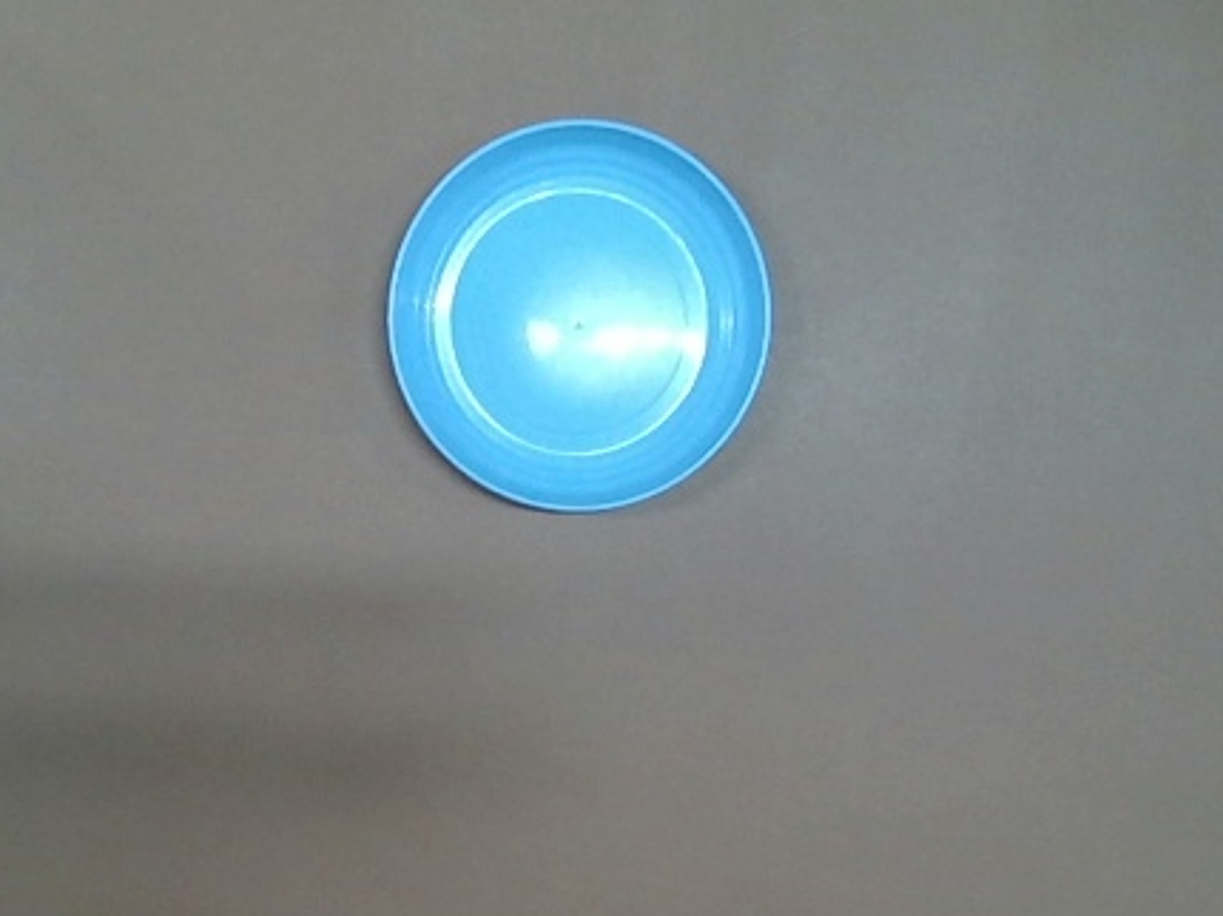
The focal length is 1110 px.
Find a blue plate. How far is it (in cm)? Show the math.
Location: (578, 311)
Edge pixels: (443, 452), (715, 180)
Span in the image = sqrt((715 - 443)**2 + (452 - 180)**2) = 385 px
Physical span ~ 19.5 cm
Distance = focal length * physical span / span in the image = 1110 * 19.5 / 385 = 56.2 cm
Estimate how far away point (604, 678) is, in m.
0.618
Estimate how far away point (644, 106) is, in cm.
57.1
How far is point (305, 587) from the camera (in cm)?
61.3
